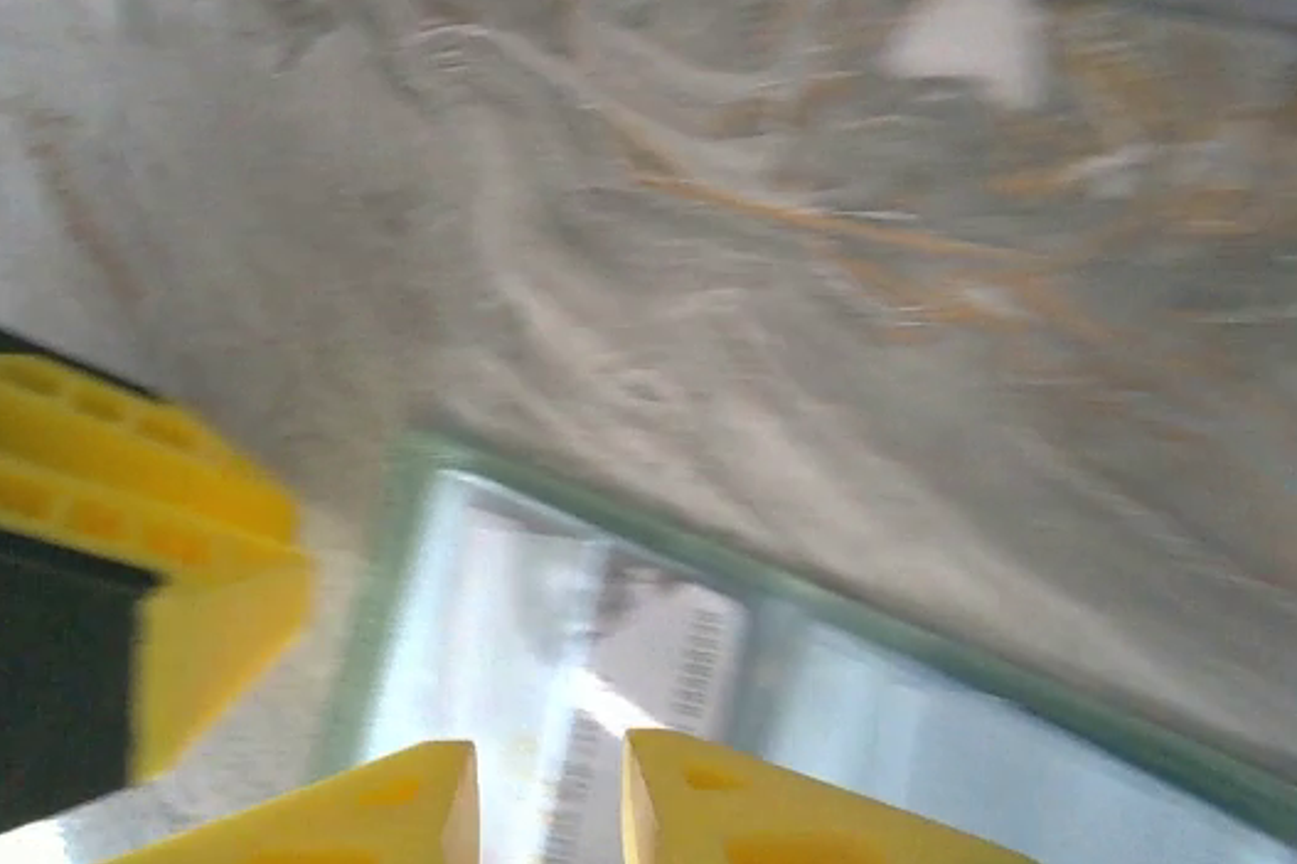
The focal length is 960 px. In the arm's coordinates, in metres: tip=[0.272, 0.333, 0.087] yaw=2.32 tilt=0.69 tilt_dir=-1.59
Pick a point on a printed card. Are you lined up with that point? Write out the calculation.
Printed card: at (660, 663)
Going straight down, the gripper lands at: (776, 637)
Offset right in the picture ≈ -0.020 m
Offset up in the picture ≈ -0.006 m
Picture right, in the arm's axes = (cos(yaw), sin(yaw)) = (cos(2.32), sin(2.32)) = (-0.681, 0.732)
Picture up, in the arm's axes = (-sin(yaw), cos(yaw)) = (-0.732, -0.681)
Move = offset right · picture right + offset up · picture up = -0.020 · (-0.681, 0.732) + (-0.006) · (-0.732, -0.681) = (0.018, -0.011) m
Target = tip + move = (0.272, 0.333) + (0.018, -0.011) = (0.290, 0.322) m
Distance to move = √(0.018² + (-0.011)²) = 0.021 m
Lined up (within 0.02 m)? 0.021 ≥ 0.02, so no
